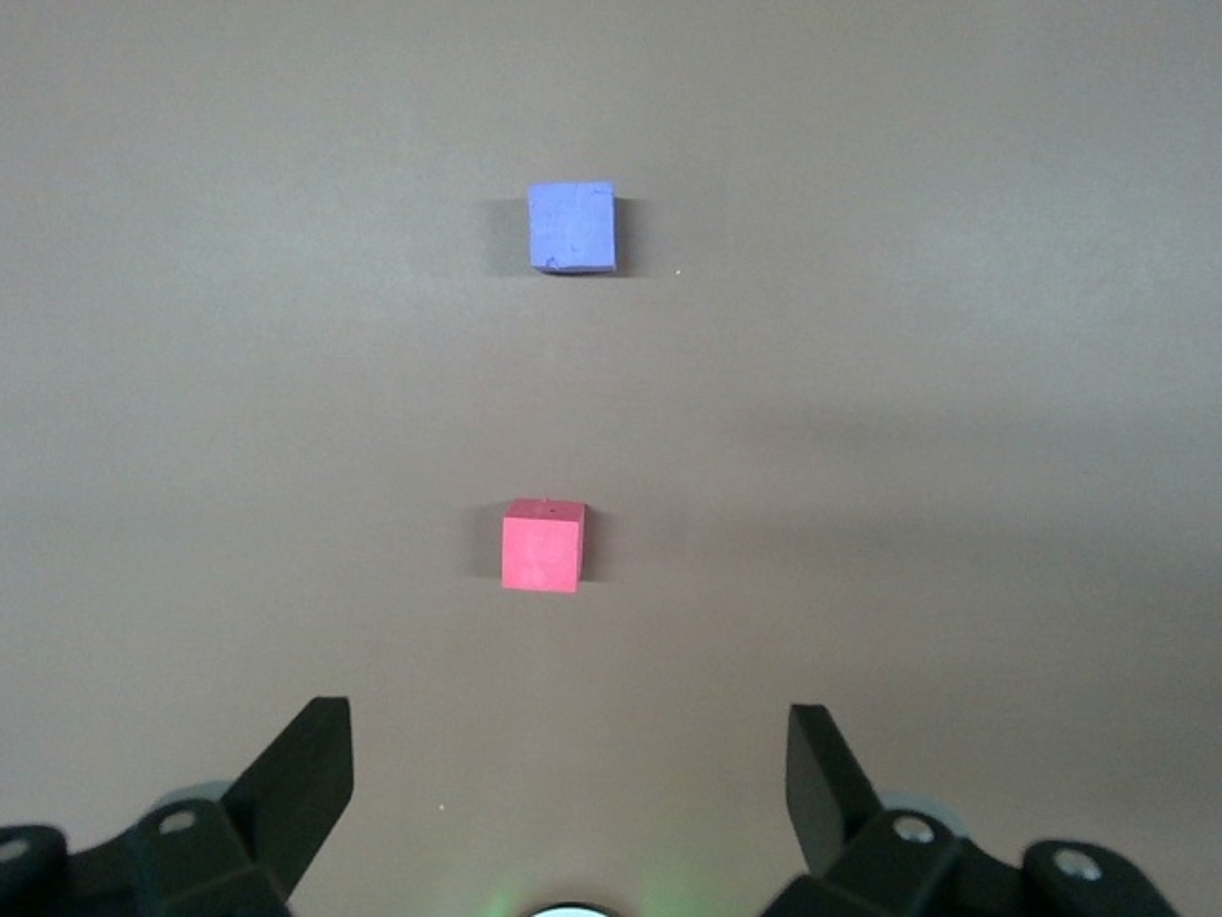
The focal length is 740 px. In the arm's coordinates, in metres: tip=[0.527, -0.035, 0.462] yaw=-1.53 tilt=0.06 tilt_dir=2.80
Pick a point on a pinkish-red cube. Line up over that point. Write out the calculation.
Pinkish-red cube: pixel (541, 549)
Going straight down, the gripper lands at: (618, 459)
Error right in the image ≈ -0.061 m
Error up in the image ≈ -0.062 m
Image right, in the arm's axes = (cos(yaw), sin(yaw)) = (cos(-1.53), sin(-1.53)) = (0.041, -0.999)
Image up, in the arm's axes = (-sin(yaw), cos(yaw)) = (0.999, 0.041)
Move = error right × image right + error up × image up = -0.061 × (0.041, -0.999) + (-0.062) × (0.999, 0.041) = (-0.064, 0.058) m
Target = tip + move = (0.527, -0.035) + (-0.064, 0.058) = (0.463, 0.023) m
Length of the move = √((-0.064)² + 0.058²) = 0.086 m
Lined up to begin with (within 0.02 m)? 0.086 ≥ 0.02, so no
